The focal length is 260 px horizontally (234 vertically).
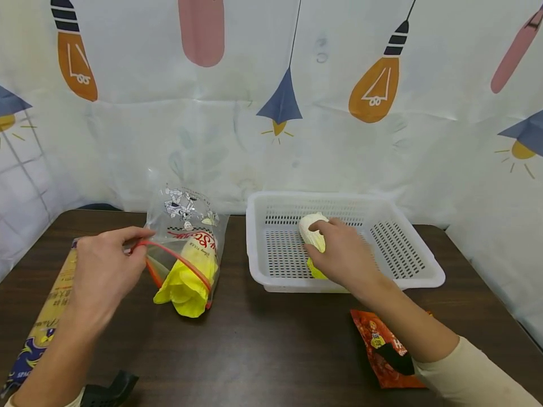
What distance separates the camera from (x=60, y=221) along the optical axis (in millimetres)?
620

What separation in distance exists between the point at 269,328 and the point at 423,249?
341 mm

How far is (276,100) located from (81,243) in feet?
1.328

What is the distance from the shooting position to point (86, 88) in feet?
1.501

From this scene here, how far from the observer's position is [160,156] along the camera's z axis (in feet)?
1.896

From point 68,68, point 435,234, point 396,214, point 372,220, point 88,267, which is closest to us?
point 88,267

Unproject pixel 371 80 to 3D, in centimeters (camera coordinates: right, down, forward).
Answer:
(17.2, -23.7, 47.1)

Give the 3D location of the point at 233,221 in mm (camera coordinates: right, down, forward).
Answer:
(-101, 52, 690)

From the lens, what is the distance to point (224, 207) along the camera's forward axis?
0.677 meters

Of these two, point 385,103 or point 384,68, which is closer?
point 384,68

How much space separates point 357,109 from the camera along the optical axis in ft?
1.661

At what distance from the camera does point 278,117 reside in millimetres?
501

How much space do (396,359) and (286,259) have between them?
10.78 inches

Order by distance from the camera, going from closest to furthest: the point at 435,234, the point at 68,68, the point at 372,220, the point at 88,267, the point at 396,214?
the point at 88,267
the point at 68,68
the point at 396,214
the point at 372,220
the point at 435,234

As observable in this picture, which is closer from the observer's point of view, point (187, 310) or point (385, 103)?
point (187, 310)

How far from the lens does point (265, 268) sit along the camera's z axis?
571 mm

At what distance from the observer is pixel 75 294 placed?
0.901 ft

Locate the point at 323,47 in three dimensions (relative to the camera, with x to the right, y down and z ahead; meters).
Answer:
(0.089, -0.300, 0.463)

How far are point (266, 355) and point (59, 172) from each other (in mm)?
617

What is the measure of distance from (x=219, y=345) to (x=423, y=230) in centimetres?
63.7

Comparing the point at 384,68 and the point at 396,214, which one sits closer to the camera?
the point at 384,68

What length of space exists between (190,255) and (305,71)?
1.428 ft

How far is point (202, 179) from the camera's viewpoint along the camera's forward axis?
63.5 centimetres
